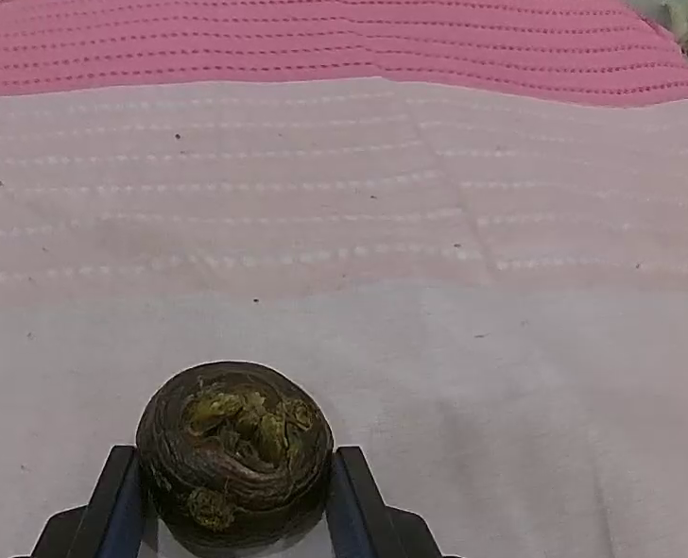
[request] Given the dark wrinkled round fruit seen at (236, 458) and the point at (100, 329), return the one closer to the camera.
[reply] dark wrinkled round fruit seen at (236, 458)
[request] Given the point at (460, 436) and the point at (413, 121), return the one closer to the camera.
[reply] point at (460, 436)
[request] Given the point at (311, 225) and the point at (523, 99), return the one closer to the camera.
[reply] point at (311, 225)
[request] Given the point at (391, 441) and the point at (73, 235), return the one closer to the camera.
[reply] point at (391, 441)
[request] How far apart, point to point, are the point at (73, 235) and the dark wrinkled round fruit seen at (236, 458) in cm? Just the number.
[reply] 10.3
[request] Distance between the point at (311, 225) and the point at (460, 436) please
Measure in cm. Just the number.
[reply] 8.2
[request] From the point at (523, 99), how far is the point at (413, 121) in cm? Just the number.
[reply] 7.1
